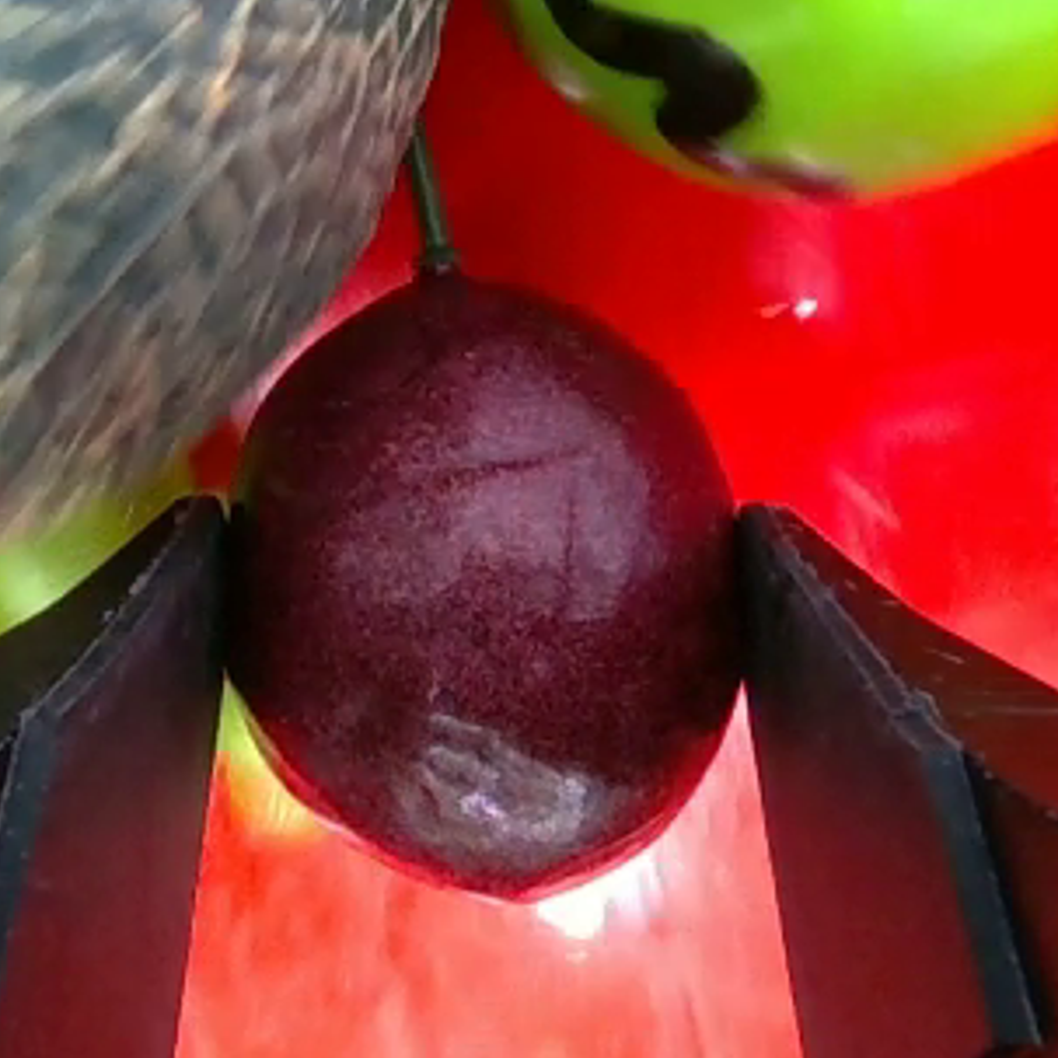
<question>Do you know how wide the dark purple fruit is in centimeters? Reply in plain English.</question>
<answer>4.9 cm wide.</answer>
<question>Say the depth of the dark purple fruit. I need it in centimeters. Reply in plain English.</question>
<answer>Depth: 12.5 cm.</answer>
